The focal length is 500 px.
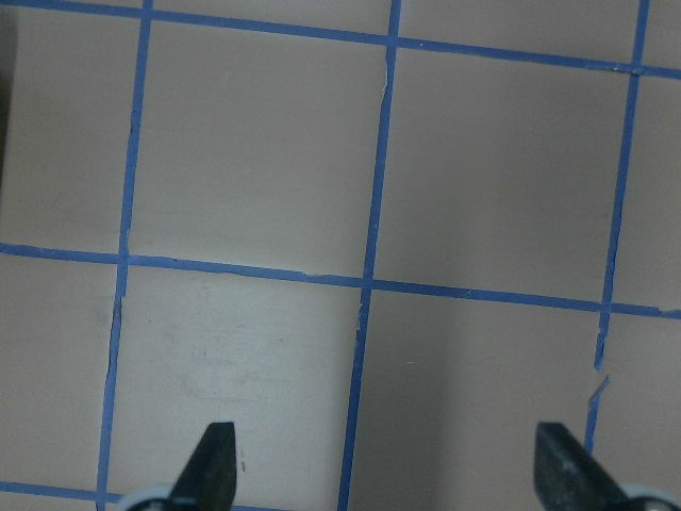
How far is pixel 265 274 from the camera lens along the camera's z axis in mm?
483

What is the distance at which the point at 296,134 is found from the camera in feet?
1.55

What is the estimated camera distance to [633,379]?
19.76 inches

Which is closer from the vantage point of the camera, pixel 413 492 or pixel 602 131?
pixel 602 131

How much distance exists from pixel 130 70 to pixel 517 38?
36.3 centimetres

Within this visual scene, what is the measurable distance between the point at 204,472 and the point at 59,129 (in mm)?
459

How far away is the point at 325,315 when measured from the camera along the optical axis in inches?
19.17

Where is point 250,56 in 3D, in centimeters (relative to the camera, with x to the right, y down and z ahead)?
(-9.2, -18.4, 46.4)

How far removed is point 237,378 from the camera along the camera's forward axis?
490mm

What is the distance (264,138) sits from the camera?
0.47 m

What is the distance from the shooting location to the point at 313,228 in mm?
480

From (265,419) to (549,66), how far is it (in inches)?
17.20

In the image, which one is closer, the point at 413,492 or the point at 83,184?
the point at 83,184

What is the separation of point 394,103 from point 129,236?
0.929 ft

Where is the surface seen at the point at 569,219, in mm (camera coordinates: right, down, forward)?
(214, -33, 483)

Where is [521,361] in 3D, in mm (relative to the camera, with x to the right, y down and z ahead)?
(172, 107, 497)

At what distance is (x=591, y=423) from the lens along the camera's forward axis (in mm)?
504

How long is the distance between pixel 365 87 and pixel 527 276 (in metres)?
0.24

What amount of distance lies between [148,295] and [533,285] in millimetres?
376

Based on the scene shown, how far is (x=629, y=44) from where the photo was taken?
0.47 m
